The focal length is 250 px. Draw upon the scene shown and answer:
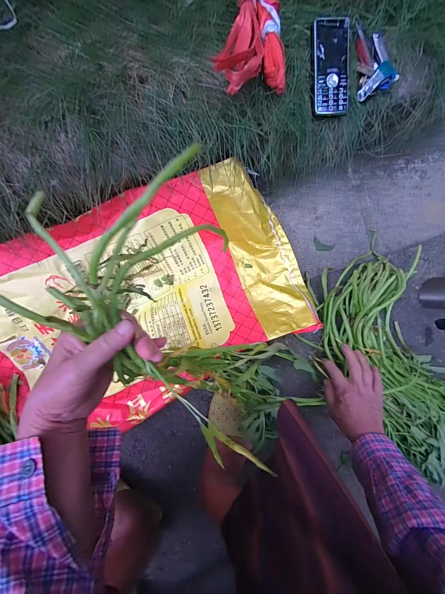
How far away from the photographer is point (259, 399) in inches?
17.45

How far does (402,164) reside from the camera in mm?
568

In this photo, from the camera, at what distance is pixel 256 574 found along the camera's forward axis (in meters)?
0.25

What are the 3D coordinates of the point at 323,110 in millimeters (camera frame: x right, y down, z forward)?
(157, -291, 396)

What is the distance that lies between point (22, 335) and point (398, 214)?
32.25 inches

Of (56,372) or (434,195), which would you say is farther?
(434,195)

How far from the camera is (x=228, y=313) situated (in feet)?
1.58

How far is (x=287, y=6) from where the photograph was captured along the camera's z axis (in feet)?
1.22

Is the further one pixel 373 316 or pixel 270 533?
pixel 373 316

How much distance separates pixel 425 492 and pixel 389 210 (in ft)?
1.71

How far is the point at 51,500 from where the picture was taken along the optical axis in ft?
0.70

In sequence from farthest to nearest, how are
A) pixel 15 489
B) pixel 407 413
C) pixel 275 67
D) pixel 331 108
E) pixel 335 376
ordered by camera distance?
pixel 407 413
pixel 335 376
pixel 331 108
pixel 275 67
pixel 15 489

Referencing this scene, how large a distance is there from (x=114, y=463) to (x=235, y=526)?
0.19 metres

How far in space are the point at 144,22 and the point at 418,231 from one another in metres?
0.66

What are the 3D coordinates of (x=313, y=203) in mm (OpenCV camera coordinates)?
(196, -203, 549)

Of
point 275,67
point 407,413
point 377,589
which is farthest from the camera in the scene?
point 407,413

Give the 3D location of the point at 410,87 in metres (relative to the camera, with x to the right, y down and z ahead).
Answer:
(0.312, -0.349, 0.422)

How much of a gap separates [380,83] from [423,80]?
3.77 inches

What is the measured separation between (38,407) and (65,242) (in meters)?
0.34

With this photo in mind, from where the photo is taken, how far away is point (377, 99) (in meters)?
0.42

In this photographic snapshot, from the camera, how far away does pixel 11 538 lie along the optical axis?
7.77 inches

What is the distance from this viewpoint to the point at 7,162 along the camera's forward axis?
1.080ft
